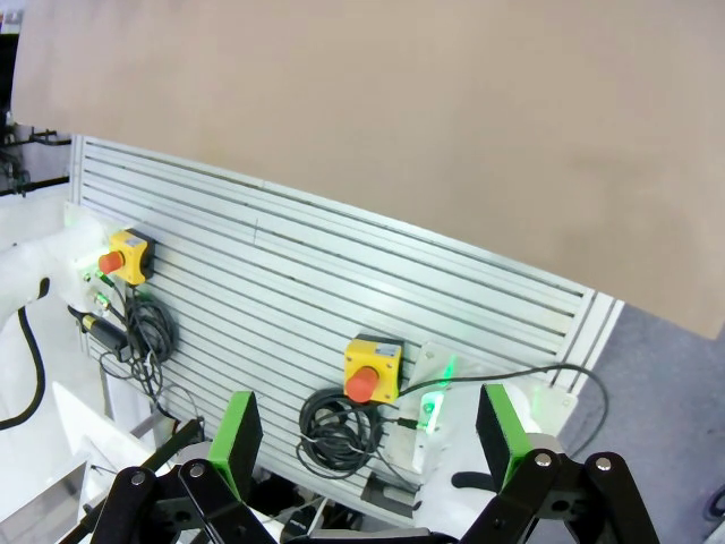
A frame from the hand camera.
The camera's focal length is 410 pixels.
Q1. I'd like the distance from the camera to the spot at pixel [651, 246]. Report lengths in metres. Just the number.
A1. 0.318

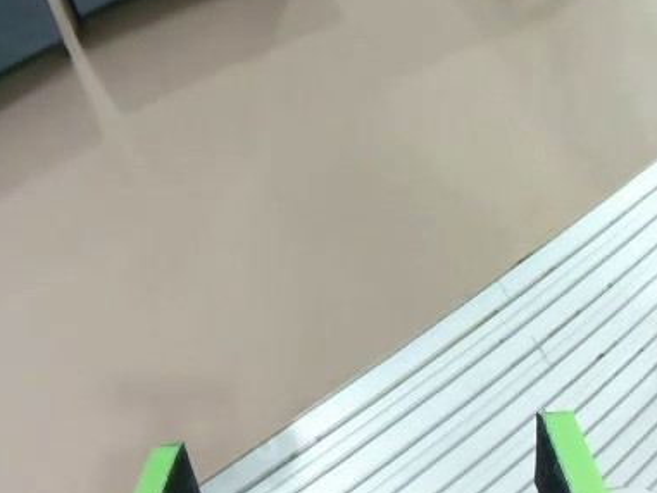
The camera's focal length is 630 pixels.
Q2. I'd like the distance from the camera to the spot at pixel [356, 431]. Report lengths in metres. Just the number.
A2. 0.610

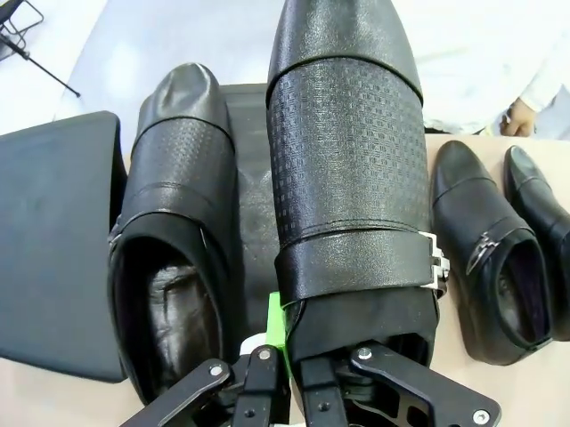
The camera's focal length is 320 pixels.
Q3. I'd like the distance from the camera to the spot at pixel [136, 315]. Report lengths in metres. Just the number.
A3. 0.172

